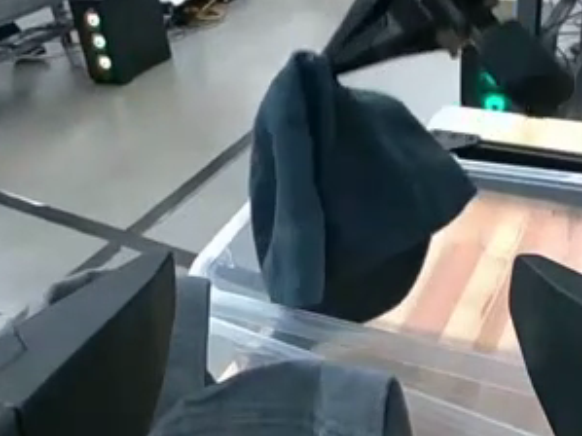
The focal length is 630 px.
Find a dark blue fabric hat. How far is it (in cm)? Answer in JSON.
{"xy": [341, 191], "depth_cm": 36.7}
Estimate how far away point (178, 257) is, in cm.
209.5
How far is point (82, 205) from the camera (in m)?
2.453
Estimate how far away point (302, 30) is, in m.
3.952
